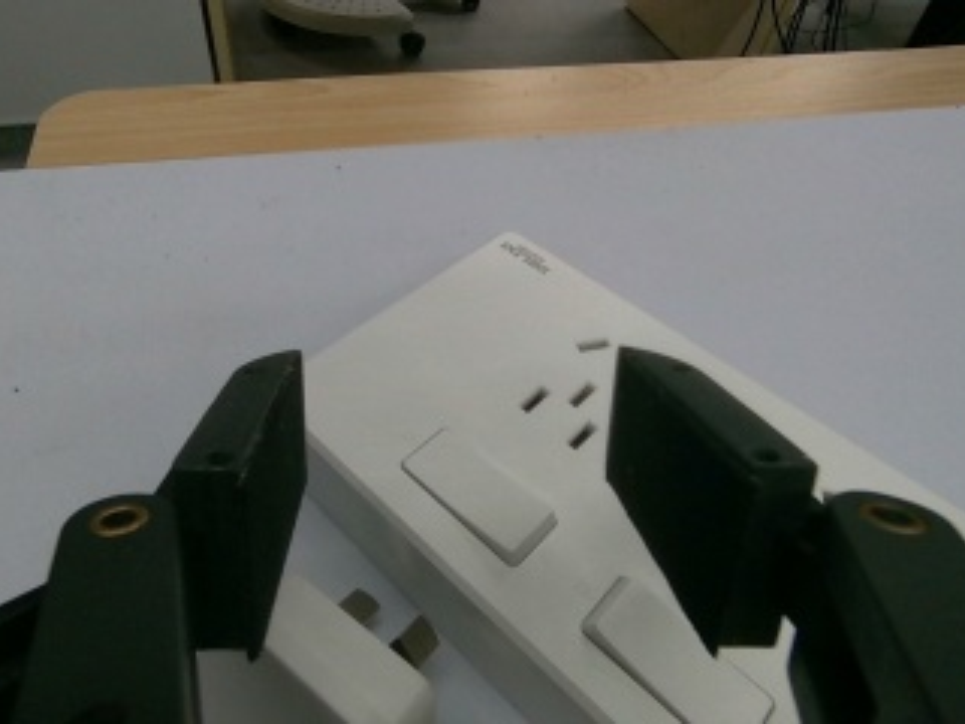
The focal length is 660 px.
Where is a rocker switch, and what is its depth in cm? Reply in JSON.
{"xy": [480, 493], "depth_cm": 12.7}
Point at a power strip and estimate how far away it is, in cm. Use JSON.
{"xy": [535, 454], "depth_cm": 13.5}
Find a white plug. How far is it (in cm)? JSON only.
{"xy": [345, 665], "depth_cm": 9.7}
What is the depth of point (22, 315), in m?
0.19
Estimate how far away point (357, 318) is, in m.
0.19
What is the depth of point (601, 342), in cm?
15.6
